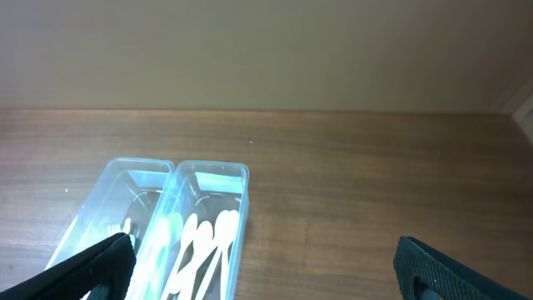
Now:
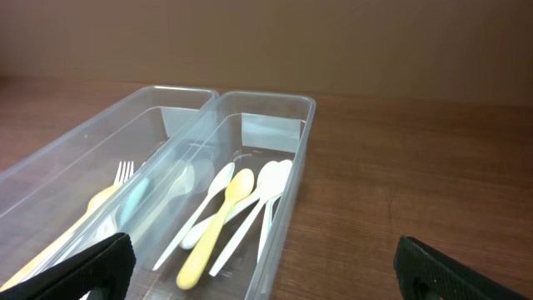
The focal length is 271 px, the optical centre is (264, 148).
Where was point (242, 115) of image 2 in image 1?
[196, 174]
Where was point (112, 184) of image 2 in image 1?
hidden
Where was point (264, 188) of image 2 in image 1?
[220, 237]
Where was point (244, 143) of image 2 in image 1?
[202, 189]
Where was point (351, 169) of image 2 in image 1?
[283, 202]
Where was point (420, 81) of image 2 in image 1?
[343, 98]
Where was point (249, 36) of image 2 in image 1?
[190, 71]
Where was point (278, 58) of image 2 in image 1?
[221, 87]
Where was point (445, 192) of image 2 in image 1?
[345, 216]
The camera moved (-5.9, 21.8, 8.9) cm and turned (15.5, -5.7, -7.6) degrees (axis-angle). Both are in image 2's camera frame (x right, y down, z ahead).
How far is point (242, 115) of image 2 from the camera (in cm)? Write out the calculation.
Same point in image 1: (196, 174)
Lens distortion: small
Without the rotation = (196, 174) rotated by (-15.5, 5.7, 7.6) degrees = (213, 242)
Parallax in y = 242 - 115 = 127 px
Pixels from centre = 242 - 148 = 94 px
Depth = (focal length · move down - pixels from centre · move ahead) / parallax = (271 · 21.8 - 94 · 8.9) / 127 = (5907.8 - 836.6) / 127 = 5071.2 / 127 = 39.9 cm
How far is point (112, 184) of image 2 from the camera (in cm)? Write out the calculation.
Same point in image 1: hidden, so can't triangulate
Estimated depth ≈ 38.2 cm
